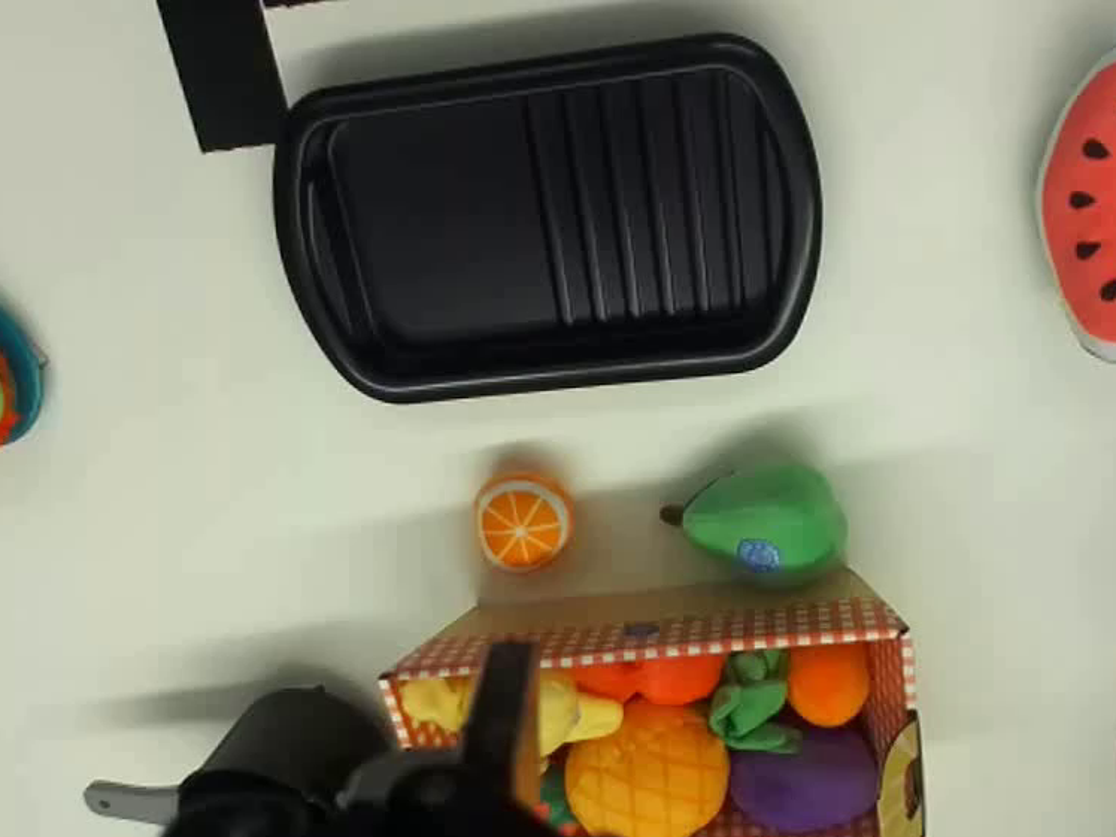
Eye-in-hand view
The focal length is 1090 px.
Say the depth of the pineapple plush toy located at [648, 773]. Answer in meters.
0.592 meters from the camera.

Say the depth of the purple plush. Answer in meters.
0.604 meters from the camera.

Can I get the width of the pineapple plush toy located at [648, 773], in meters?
Best guess: 0.090 meters.

